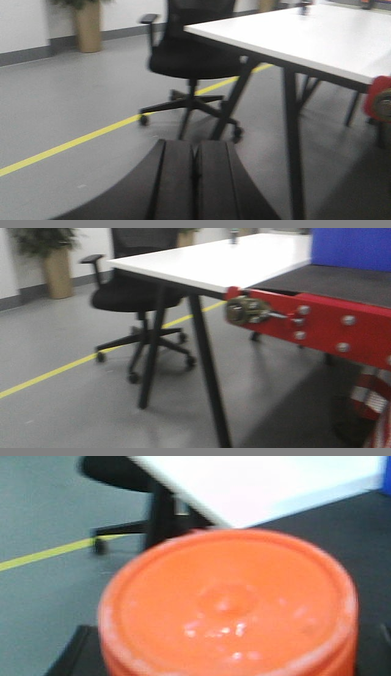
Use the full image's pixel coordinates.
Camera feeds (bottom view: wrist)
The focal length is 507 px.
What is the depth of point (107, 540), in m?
2.421
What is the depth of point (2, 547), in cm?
235.6
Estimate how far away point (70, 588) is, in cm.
208.5
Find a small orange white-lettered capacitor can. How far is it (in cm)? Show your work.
Pixel: (228, 618)
Edges: (102, 656), (356, 656)
Apparent span = 356 - 102 = 254 px
True span ~ 4.5 cm
Distance from the camera = focal length * true span / apparent span = 507 * 4.5 / 254 = 9.0 cm
